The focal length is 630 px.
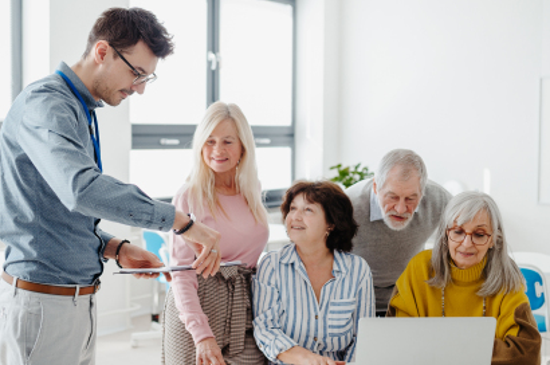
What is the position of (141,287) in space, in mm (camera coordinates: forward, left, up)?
(5129, 1085, -855)

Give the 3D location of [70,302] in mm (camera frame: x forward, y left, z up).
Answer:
(1582, 514, -301)

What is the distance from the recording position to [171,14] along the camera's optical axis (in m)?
5.44

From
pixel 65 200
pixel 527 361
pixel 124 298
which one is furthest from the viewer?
pixel 124 298

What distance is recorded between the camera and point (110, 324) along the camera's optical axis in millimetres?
4681

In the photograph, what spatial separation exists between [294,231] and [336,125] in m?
4.64

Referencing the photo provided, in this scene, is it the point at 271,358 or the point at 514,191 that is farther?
the point at 514,191

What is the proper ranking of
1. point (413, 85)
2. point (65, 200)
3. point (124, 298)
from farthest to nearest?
point (413, 85) > point (124, 298) > point (65, 200)

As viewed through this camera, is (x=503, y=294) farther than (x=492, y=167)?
No

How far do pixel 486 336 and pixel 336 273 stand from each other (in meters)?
0.62

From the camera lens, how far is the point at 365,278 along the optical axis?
203 cm

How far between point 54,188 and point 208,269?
46cm

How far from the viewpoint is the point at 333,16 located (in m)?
6.50

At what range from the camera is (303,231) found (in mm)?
2081

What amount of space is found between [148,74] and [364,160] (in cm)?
492

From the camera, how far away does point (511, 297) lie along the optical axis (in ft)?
6.25

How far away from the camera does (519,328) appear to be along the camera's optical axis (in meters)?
1.83

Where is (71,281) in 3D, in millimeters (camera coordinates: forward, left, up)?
(1581, 510, -247)

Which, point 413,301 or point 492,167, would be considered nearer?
point 413,301

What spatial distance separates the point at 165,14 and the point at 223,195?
3.58 m

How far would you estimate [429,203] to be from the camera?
2.46 meters

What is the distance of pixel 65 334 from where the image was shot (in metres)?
1.59

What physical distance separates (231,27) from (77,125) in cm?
468
